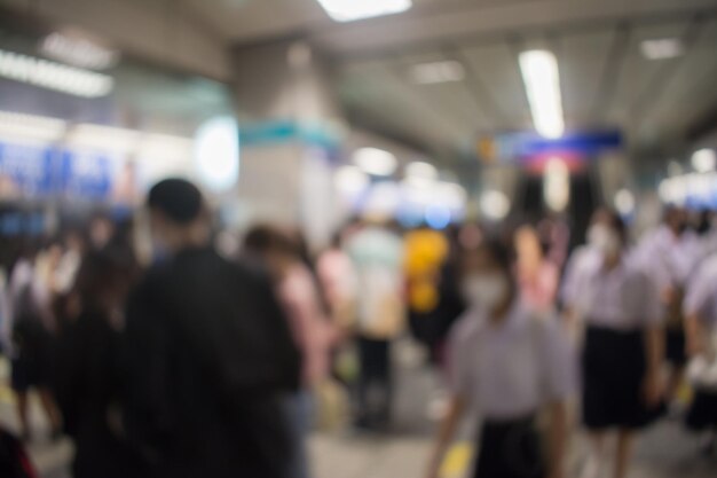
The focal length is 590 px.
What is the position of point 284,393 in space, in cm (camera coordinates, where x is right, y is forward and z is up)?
(-22, 178, -47)

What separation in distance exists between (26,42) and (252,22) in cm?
197

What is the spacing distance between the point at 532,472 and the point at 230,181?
5.53 metres

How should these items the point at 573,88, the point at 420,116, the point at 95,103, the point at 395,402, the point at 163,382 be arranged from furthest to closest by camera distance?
1. the point at 420,116
2. the point at 573,88
3. the point at 95,103
4. the point at 395,402
5. the point at 163,382

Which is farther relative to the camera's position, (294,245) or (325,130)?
(325,130)

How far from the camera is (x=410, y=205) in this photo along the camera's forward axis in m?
17.0

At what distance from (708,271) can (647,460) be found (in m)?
1.29

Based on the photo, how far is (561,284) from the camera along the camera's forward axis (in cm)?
588

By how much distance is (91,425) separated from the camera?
5.98 feet

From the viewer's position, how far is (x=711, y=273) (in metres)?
3.87

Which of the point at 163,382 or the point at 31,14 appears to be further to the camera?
the point at 31,14

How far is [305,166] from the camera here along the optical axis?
630cm

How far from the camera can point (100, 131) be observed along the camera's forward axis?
6559 millimetres

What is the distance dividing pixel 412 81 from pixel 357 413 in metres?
5.13

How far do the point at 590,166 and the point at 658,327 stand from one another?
19.0 meters

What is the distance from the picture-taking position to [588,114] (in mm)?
11680

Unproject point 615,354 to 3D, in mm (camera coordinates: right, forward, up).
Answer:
(1418, 3271, -638)

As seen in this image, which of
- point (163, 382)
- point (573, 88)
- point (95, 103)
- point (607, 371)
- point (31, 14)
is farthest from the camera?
point (573, 88)

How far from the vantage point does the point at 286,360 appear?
1.76 metres

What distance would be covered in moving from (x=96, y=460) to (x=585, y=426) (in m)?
2.66

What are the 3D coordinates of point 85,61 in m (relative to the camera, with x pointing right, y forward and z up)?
(-2.38, 5.17, 1.55)

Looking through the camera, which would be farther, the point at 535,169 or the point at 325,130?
the point at 535,169

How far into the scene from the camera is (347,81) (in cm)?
812
